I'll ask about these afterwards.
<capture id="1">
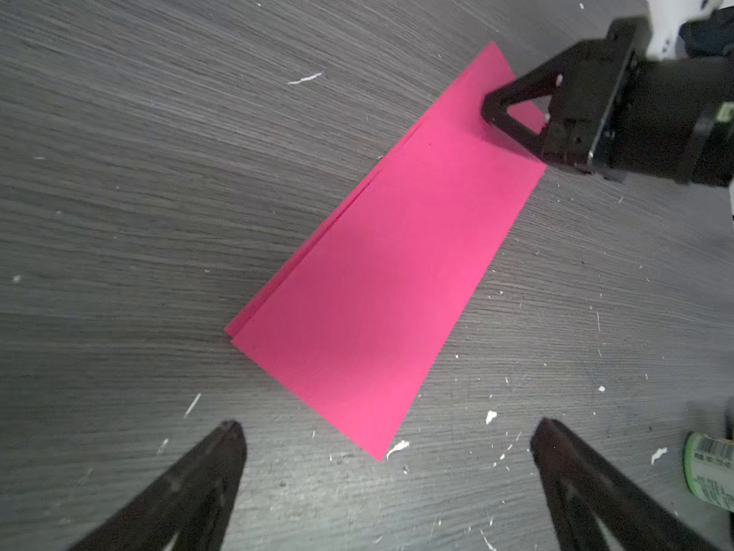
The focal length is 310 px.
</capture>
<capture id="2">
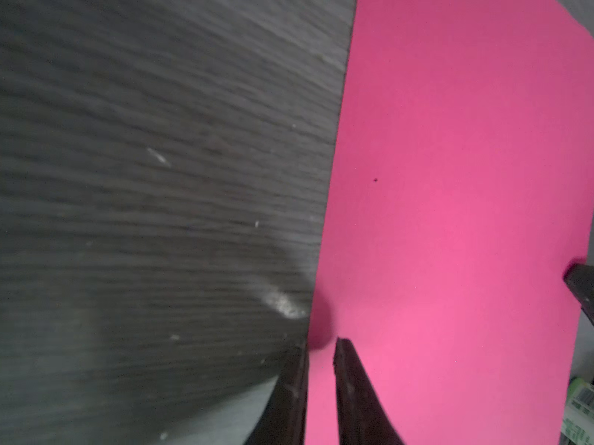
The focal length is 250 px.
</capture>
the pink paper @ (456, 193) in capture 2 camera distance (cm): 10.1
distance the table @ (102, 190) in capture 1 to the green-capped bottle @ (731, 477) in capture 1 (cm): 55.1
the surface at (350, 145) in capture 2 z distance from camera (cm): 8.1
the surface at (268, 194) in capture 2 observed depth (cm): 7.6
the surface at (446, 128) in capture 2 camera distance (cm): 9.2
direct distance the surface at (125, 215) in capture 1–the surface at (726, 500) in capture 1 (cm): 54.6
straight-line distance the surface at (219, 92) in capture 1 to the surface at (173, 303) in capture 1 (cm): 10.2
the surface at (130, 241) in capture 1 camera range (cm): 14.0
